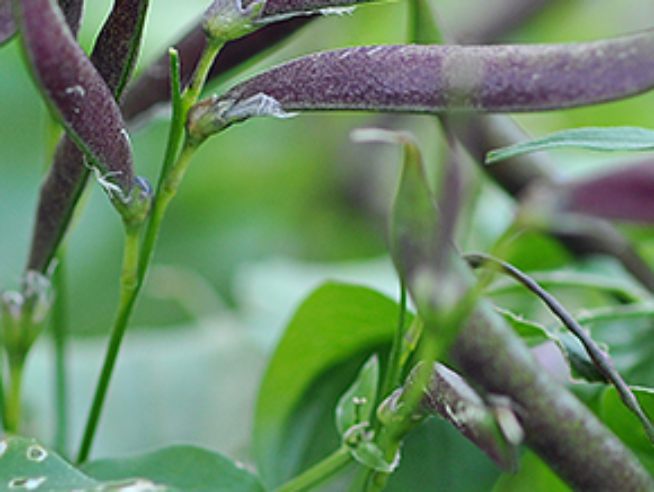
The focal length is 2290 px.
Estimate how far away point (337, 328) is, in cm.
23.3
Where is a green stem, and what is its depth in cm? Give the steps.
Pixel: (149, 226)
Opposite edges: (82, 461), (213, 37)
Apparent span = sqrt((213 - 82)**2 + (461 - 37)**2) = 444 px
Physical span ~ 4.0 cm
Distance from the camera = focal length * physical span / apparent span = 2290 * 4.0 / 444 = 20.6 cm
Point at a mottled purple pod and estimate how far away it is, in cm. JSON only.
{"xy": [467, 77], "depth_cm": 19.6}
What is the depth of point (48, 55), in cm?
18.9
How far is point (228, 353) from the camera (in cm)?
29.5
